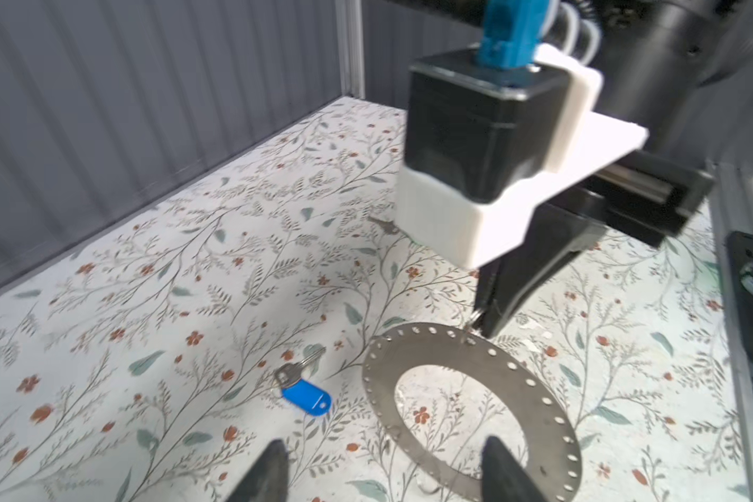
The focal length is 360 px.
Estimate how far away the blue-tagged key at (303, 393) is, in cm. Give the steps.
Real size: about 5.7 cm
Edges: (284, 365), (319, 415)
Size in the image = sqrt((319 - 284)^2 + (415 - 365)^2) = 61 px
Distance from the camera = focal length * real size / size in the image = 360 * 5.7 / 61 = 33.6 cm
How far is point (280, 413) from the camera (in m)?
0.31
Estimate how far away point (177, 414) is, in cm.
30.7
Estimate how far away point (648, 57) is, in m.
0.13
